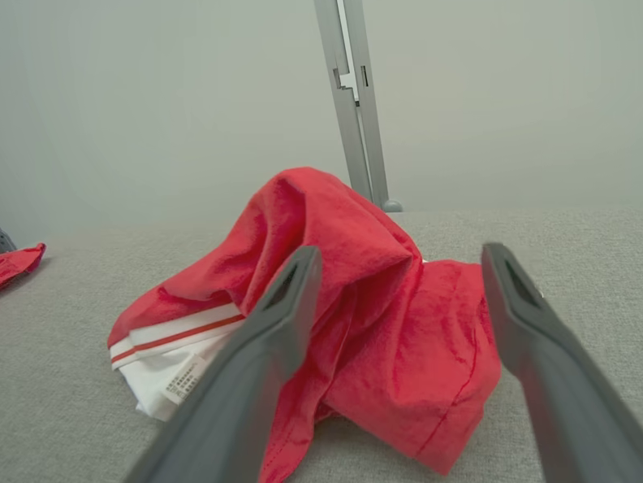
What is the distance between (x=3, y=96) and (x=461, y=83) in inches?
38.31

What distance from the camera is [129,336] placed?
26.8 centimetres

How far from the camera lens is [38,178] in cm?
104.6

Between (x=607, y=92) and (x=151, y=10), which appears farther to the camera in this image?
(x=151, y=10)

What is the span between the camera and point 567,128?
0.62 meters

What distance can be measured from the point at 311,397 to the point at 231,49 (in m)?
0.70

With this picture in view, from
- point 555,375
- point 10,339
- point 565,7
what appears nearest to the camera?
point 555,375

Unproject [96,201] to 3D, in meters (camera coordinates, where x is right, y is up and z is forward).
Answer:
(-0.525, 0.096, 1.030)

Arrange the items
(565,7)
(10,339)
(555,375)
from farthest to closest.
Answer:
(565,7)
(10,339)
(555,375)

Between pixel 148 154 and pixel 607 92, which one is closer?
pixel 607 92

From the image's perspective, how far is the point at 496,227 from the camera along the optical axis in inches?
15.29

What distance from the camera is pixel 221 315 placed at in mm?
252

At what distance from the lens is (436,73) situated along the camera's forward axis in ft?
2.12

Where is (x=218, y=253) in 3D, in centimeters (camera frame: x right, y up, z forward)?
(-5.1, -0.6, 21.3)

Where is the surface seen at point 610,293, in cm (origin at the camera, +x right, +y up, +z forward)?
(21.1, -3.9, 26.7)

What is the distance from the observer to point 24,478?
0.26 metres

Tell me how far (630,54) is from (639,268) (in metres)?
0.46

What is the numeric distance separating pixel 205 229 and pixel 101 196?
0.62 metres

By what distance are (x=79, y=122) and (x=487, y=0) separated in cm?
85.3

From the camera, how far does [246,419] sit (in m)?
0.07

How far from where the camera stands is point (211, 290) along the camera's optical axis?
21.4 centimetres

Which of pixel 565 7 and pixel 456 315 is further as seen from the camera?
pixel 565 7

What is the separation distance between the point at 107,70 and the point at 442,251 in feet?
2.60
